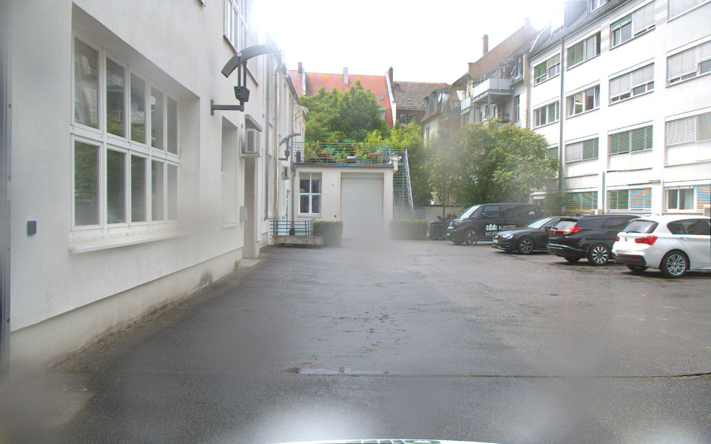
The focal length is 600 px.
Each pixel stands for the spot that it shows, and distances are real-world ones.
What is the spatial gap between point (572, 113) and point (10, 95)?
1526 inches

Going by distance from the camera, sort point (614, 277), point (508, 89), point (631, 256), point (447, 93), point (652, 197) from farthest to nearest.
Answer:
point (447, 93) → point (508, 89) → point (652, 197) → point (631, 256) → point (614, 277)

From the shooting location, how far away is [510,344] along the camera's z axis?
20.4 feet

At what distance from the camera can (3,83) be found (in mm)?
4252

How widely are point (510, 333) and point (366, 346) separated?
1.90m

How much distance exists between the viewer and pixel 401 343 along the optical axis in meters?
6.25

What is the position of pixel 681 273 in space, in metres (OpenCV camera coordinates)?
(7.49, 1.24, 14.00)

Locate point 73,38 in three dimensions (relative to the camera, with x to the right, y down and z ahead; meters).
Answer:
(-2.91, -1.73, 6.05)

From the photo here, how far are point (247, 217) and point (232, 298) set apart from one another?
7.48 metres

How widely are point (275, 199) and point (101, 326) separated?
19.0m

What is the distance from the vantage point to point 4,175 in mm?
4343

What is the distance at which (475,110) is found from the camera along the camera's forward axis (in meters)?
56.4

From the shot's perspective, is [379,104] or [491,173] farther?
[379,104]

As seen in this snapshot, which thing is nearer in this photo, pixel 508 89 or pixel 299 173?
pixel 299 173

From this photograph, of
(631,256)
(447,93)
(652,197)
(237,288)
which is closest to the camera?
(237,288)

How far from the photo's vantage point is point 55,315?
504 centimetres

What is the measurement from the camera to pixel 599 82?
3612 centimetres

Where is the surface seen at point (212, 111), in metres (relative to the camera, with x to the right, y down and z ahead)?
(-2.70, -1.85, 10.82)

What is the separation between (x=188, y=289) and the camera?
374 inches

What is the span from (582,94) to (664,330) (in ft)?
109

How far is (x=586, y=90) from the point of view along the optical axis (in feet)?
124

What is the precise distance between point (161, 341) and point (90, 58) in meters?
3.37

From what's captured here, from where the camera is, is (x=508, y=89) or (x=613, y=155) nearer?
(x=613, y=155)
